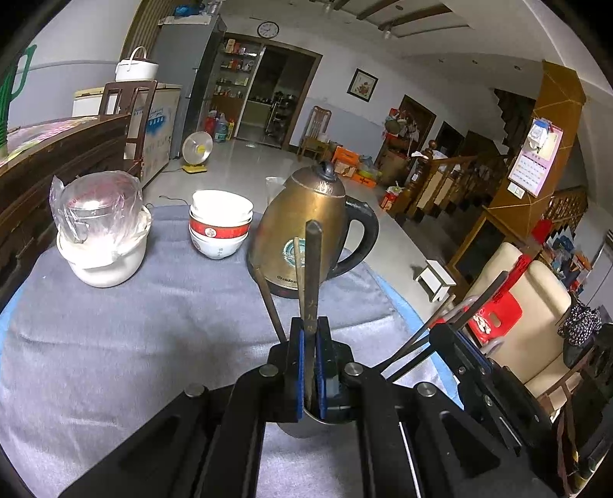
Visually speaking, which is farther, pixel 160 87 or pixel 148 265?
pixel 160 87

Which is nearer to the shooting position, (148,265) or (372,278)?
(148,265)

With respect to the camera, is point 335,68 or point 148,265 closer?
point 148,265

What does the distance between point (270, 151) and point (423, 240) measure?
2864mm

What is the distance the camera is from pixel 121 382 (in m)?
0.189

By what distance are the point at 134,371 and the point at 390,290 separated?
55.0cm

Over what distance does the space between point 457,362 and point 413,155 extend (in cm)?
306.7

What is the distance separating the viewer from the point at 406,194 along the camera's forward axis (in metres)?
2.969

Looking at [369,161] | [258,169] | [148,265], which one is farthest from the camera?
[369,161]

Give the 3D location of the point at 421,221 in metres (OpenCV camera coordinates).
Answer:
(1.542, -0.380, 2.904)

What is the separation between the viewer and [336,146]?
13.238 feet

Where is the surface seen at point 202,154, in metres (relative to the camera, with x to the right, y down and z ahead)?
(-1.048, -0.966, 2.100)

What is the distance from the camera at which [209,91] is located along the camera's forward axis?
263.8cm

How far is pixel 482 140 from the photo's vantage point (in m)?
3.963

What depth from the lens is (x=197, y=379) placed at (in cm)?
24.3

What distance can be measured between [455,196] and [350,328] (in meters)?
3.409

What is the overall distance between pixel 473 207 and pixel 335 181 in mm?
3463

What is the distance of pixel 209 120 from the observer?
3216 mm

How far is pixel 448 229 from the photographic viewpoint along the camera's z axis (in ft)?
8.587

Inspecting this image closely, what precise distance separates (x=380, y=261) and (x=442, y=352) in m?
1.906

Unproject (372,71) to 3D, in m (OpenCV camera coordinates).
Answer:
(1.256, -3.406, 3.454)

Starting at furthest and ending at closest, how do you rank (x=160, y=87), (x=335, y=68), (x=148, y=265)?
(x=335, y=68)
(x=160, y=87)
(x=148, y=265)

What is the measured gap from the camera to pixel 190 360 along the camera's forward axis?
259 mm
